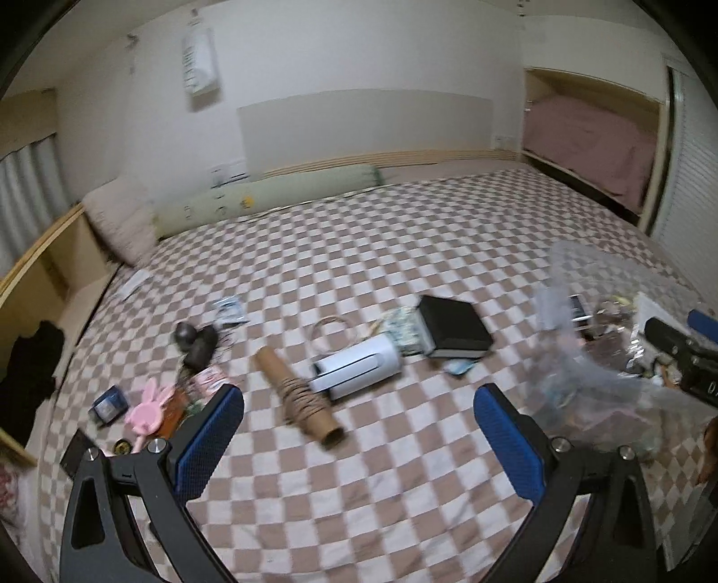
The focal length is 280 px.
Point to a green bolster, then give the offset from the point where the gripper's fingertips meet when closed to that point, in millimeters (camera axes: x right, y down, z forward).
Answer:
(269, 197), offset (-313, -432, 778)

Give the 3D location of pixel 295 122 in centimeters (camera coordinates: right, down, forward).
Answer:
(-23.0, -70.6, 85.9)

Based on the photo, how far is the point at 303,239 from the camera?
0.755m

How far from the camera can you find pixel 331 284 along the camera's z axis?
1.942 feet

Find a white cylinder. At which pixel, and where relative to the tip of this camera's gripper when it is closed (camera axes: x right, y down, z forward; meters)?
[359, 365], offset (0.005, 0.045, 0.249)

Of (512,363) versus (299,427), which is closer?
(299,427)

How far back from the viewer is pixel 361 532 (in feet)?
0.818

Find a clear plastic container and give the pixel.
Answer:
(570, 269)

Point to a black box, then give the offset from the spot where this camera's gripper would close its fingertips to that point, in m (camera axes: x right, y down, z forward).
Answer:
[453,331], offset (0.148, 0.001, 0.271)

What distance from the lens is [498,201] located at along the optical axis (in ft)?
2.779

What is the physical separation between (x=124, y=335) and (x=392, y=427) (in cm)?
63.7

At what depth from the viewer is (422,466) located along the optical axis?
30.7cm

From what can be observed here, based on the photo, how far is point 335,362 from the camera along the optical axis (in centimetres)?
38.3

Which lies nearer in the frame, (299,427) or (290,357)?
(299,427)

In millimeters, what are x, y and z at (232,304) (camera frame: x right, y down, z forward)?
(-264, -8, 549)

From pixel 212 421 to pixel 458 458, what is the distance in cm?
33.4

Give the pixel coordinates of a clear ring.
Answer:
(330,330)

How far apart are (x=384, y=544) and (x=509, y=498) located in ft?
0.548

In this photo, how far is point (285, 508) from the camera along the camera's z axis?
279 mm

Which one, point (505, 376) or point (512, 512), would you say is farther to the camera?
point (505, 376)

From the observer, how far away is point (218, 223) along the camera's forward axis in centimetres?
88.1

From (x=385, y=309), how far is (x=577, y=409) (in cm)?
37.8

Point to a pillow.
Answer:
(120, 219)
